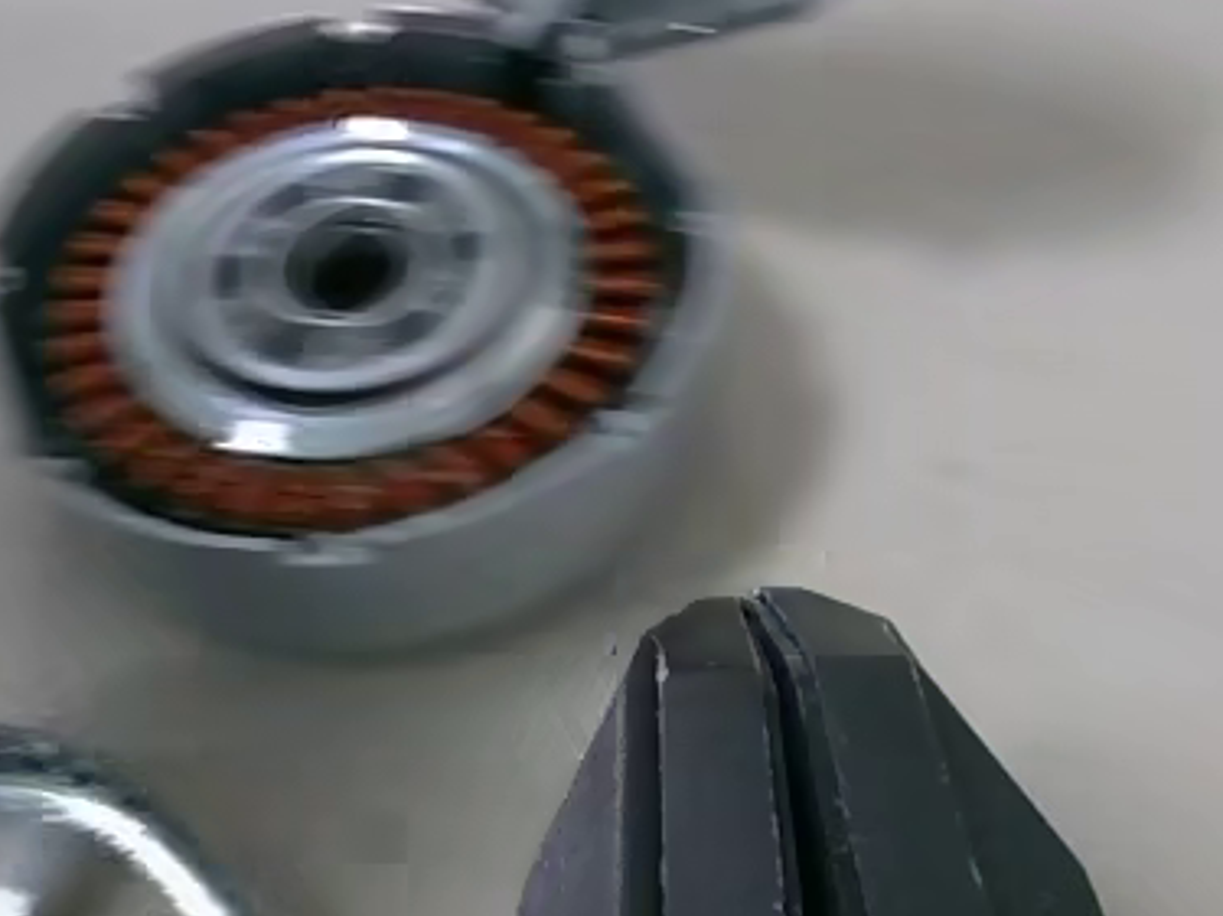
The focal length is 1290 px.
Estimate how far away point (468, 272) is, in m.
0.156
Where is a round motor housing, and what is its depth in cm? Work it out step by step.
Pixel: (360, 311)
Edges: (23, 430), (705, 229)
Apparent span = √((705 − 23)² + (430 − 229)²) = 711 px
Real span ≈ 8.4 cm
Depth = focal length × real span / apparent span = 1290 × 8.4 / 711 = 15.2 cm
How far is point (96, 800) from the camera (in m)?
0.133
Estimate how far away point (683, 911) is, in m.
0.064
